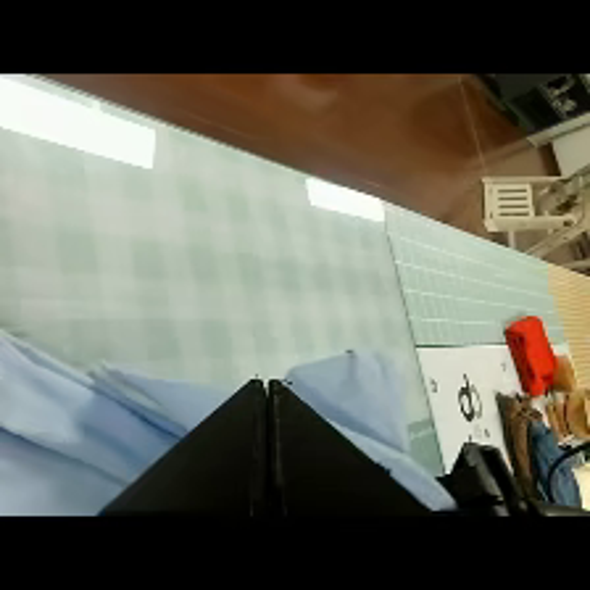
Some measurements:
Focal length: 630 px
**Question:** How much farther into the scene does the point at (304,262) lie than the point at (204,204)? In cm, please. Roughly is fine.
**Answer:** Something like 13cm.

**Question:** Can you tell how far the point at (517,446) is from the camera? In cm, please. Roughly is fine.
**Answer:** It's 125cm away.

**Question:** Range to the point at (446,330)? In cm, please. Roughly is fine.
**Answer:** It's roughly 114cm from the lens.

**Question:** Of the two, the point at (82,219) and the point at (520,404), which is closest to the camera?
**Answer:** It's the point at (82,219).

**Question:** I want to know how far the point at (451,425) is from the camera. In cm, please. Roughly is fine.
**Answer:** The depth is 105cm.

